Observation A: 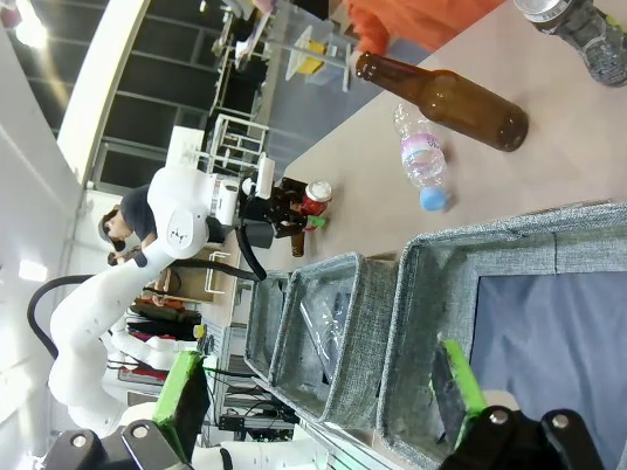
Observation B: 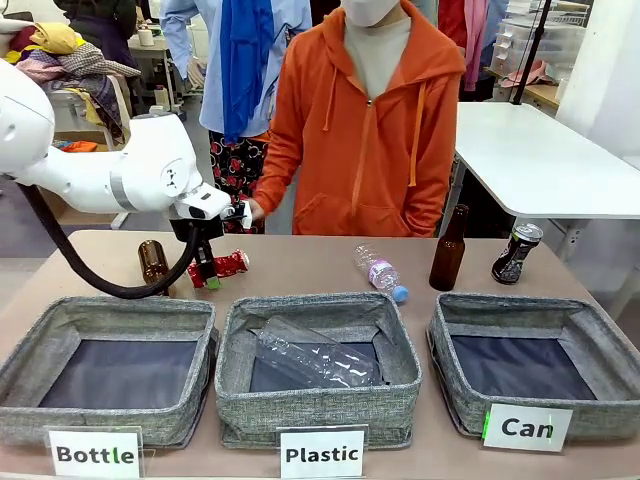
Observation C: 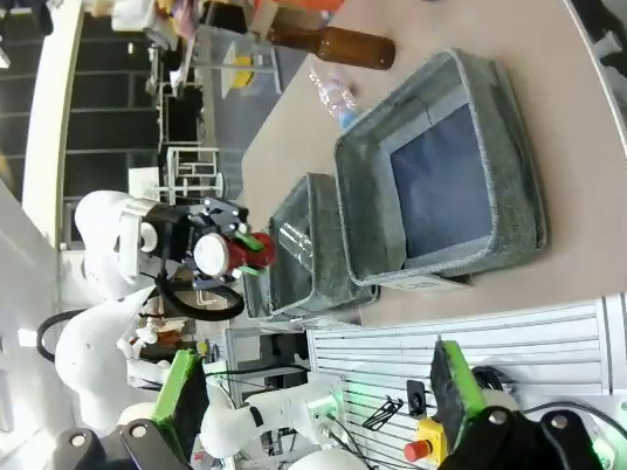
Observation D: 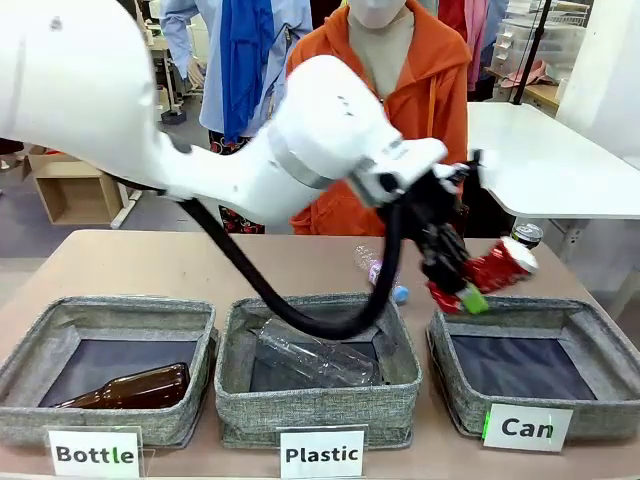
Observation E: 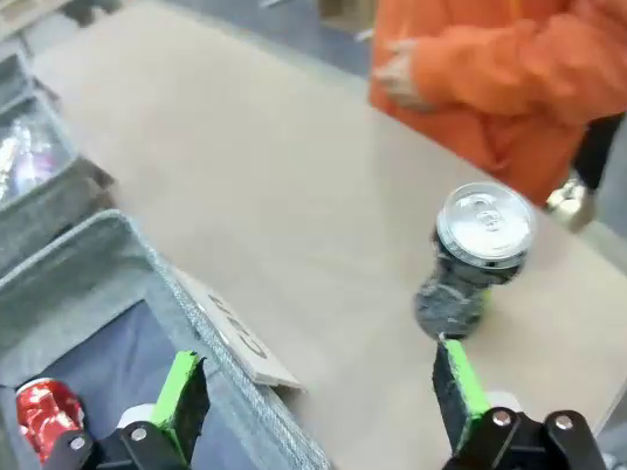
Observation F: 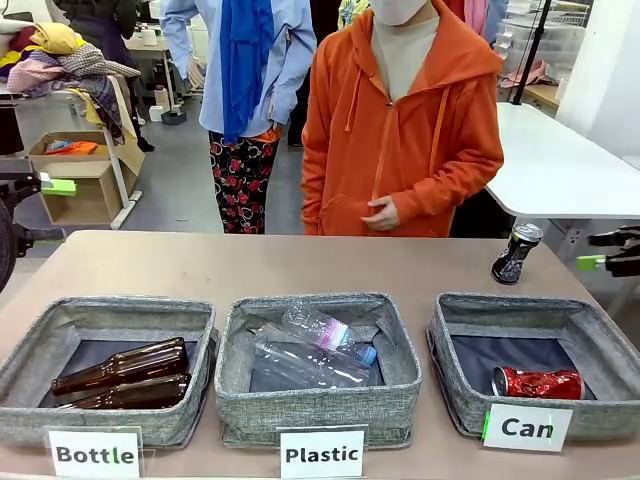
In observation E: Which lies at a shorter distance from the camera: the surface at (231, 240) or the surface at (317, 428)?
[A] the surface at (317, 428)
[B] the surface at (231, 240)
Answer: [A] the surface at (317, 428)
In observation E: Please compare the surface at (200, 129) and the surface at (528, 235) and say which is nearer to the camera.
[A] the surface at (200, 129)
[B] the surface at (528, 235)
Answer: [B] the surface at (528, 235)
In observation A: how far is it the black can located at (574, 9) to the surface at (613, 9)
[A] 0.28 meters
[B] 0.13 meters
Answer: [B] 0.13 meters
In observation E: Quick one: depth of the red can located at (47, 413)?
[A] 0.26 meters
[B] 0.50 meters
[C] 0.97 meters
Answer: [A] 0.26 meters
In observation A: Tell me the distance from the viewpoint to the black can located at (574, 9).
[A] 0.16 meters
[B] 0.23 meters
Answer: [B] 0.23 meters
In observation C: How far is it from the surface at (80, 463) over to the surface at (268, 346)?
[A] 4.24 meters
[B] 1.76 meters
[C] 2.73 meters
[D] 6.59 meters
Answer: [C] 2.73 meters
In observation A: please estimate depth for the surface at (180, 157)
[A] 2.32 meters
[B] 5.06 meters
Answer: [B] 5.06 meters
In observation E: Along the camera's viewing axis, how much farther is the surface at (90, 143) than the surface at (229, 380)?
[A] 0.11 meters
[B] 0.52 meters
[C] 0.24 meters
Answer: [C] 0.24 meters
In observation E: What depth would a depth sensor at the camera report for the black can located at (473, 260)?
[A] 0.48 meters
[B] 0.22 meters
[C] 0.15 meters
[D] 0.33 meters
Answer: [B] 0.22 meters
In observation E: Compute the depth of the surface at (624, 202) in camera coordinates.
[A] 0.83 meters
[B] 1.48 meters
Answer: [B] 1.48 meters
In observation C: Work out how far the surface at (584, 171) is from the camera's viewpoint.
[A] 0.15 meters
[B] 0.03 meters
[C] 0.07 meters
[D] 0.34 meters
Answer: [D] 0.34 meters
